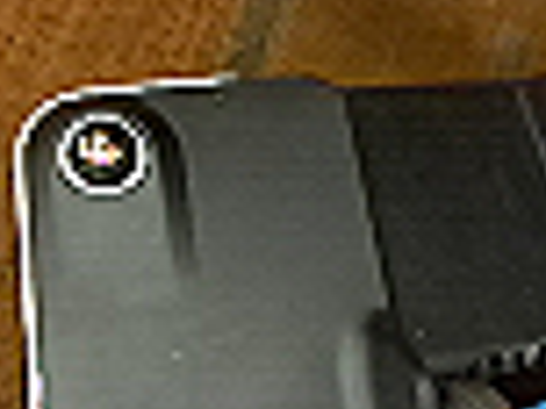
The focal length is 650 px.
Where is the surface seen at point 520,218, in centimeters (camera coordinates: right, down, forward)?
(20.3, 1.1, 51.4)

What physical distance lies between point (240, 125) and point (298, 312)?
0.140 metres

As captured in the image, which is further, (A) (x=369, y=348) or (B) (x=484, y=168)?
(B) (x=484, y=168)

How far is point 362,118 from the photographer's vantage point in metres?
0.532

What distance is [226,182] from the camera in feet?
1.497

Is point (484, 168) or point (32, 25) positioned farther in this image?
point (32, 25)

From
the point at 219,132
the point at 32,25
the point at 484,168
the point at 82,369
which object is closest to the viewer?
the point at 82,369

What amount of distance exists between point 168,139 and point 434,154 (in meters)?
0.211

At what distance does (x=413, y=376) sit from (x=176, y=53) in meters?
0.512

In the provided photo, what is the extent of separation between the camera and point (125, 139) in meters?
0.453

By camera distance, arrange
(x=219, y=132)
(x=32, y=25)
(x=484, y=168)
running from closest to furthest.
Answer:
(x=219, y=132), (x=484, y=168), (x=32, y=25)

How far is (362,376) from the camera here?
16.23 inches

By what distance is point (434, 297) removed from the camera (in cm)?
47.2

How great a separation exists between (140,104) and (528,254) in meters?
0.314

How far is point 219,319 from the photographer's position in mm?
422

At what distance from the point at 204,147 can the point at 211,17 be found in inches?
15.14

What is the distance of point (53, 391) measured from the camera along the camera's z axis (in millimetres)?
402

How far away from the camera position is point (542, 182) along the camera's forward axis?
0.534 meters

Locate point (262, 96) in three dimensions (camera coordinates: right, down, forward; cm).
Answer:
(-0.6, -7.7, 48.4)

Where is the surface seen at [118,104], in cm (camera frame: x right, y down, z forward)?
(-10.2, -6.7, 46.8)

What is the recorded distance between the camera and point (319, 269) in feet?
1.440

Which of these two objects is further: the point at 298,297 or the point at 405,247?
the point at 405,247

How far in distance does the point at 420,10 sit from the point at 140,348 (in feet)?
2.038
